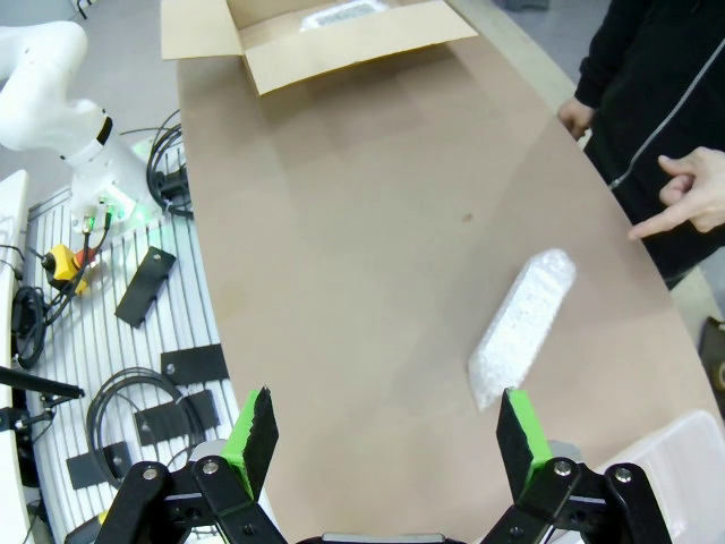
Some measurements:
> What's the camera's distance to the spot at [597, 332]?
~465 mm.
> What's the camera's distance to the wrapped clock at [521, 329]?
~397 mm.
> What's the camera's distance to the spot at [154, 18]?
~2357 mm.
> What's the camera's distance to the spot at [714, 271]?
~1398 mm.
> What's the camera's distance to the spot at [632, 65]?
~477 mm.
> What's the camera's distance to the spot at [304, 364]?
~477 mm.
